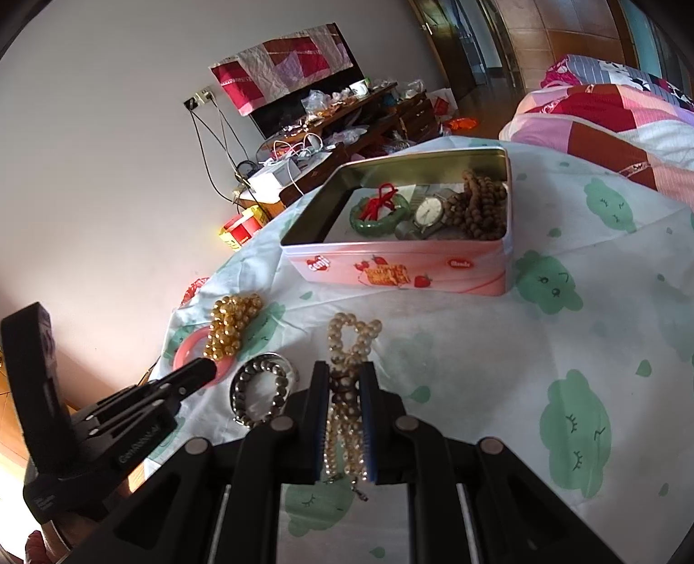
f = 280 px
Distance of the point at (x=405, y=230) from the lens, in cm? Roughly 24.1 centimeters from the viewpoint.
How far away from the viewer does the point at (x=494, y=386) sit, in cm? About 13.5 centimeters from the camera.
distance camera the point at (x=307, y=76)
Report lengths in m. The camera is 1.301 meters from the point at (x=307, y=76).
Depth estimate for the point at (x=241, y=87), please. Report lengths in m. Maybe 1.075 meters.
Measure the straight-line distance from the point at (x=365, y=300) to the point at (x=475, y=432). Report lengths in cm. Somewhere around 13.4 centimeters.
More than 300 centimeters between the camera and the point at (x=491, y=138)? no
